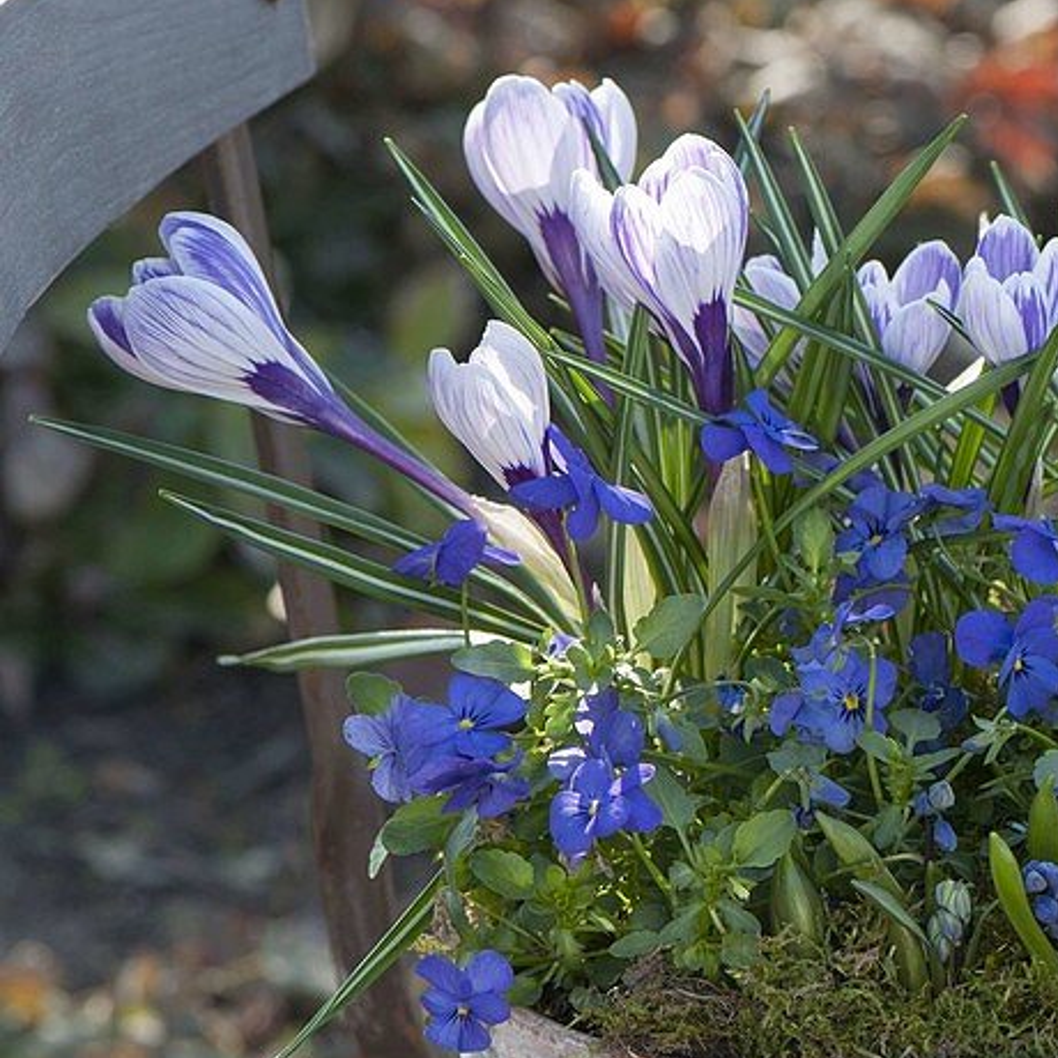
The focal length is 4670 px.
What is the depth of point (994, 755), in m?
1.259
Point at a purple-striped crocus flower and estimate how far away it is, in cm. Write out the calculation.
Location: (231, 343)
Endpoints: (134, 267), (463, 507)
Apparent size = √((463 − 134)² + (507 − 267)²) = 407 px
True size ≈ 10.8 cm
Distance = focal length × true size ÷ apparent size = 4670 × 10.8 ÷ 407 = 123.9 cm
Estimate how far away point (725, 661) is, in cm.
127.6
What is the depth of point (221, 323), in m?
1.227
